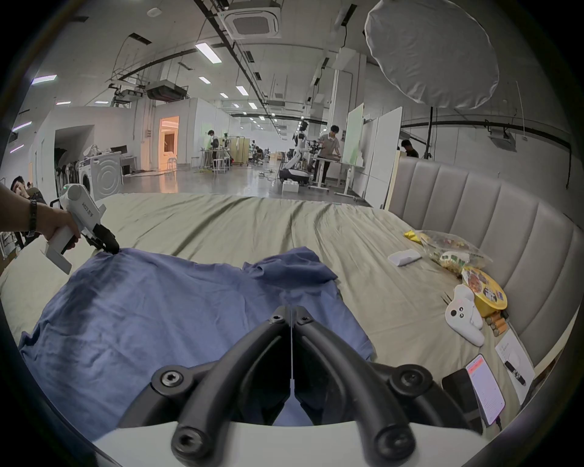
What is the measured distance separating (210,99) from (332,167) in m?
6.095

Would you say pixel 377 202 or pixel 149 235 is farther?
pixel 377 202

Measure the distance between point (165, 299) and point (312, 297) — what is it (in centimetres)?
26.8

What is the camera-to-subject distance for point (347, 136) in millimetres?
3772

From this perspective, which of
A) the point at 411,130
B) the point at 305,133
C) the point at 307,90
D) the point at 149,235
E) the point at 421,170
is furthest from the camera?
the point at 411,130

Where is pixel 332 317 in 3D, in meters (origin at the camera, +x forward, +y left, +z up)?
(0.253, -0.064, -0.135)

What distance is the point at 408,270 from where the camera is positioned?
1.334 feet

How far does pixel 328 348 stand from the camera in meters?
0.064

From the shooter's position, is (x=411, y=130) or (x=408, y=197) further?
(x=411, y=130)

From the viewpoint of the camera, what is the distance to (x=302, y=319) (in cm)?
9.0

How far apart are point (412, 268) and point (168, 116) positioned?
847.6cm

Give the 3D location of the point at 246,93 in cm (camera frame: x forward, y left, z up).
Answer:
(543.2, 189.2, 581.1)

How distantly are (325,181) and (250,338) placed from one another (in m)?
5.171

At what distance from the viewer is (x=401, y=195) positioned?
2.678 feet

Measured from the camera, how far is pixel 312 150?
3.624m

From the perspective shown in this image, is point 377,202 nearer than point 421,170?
No

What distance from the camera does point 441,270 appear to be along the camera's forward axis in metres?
0.410

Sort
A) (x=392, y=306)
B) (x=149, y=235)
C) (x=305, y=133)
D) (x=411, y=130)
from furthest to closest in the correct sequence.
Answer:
(x=411, y=130) > (x=305, y=133) > (x=149, y=235) > (x=392, y=306)

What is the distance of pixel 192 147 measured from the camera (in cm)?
542.6

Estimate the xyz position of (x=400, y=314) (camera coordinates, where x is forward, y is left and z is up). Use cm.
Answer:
(27.1, -21.1, -15.7)

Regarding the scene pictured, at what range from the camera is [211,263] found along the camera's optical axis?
0.353 metres

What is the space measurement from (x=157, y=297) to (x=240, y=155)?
7.055 m

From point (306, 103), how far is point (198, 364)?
789.8 cm
